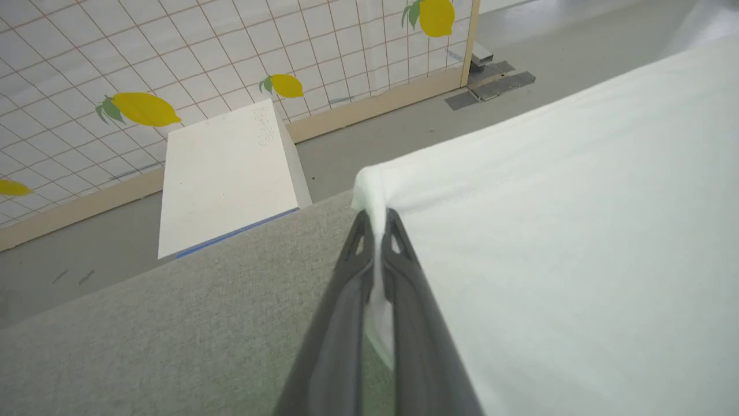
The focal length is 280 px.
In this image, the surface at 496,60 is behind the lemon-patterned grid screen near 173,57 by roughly 289mm.
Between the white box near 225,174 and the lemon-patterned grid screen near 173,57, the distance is 212mm.
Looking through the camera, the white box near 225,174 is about 481mm away.
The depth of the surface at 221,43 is 467mm.
